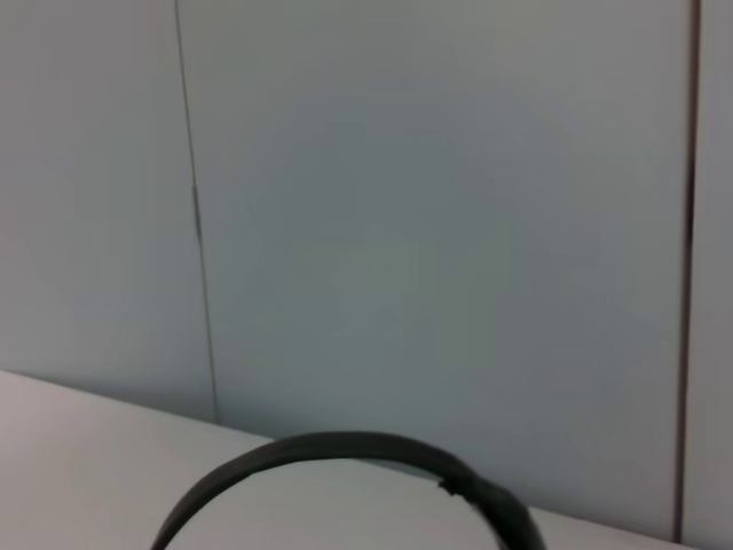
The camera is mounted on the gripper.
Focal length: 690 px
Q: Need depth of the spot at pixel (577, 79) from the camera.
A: about 40.7 cm
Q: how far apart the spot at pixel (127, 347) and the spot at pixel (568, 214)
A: about 43.7 cm
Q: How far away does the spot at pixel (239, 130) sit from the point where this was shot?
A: about 54.1 cm
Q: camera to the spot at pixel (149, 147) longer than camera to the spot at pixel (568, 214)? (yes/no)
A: yes
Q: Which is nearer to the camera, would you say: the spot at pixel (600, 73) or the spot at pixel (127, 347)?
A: the spot at pixel (600, 73)
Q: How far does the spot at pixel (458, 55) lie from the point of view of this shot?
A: about 43.9 cm
